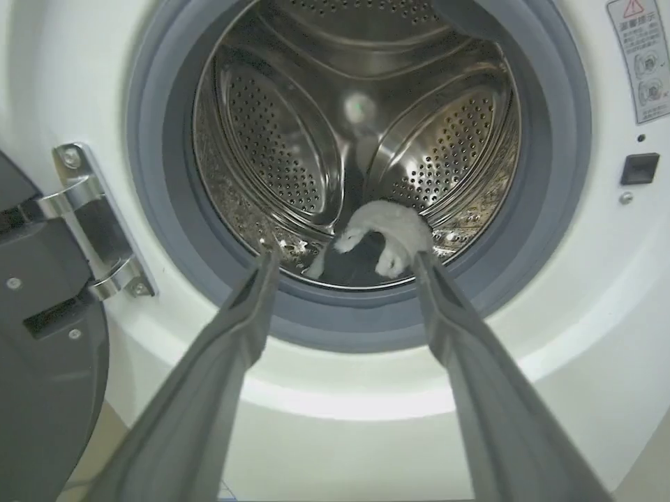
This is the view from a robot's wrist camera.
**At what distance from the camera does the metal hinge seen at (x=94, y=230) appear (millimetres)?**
291 mm

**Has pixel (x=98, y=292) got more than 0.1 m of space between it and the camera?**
Yes

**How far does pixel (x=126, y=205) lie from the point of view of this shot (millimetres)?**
283 mm

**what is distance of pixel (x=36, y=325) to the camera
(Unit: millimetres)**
255 mm

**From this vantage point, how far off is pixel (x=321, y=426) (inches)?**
15 in

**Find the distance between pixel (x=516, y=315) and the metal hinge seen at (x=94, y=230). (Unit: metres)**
0.38 m

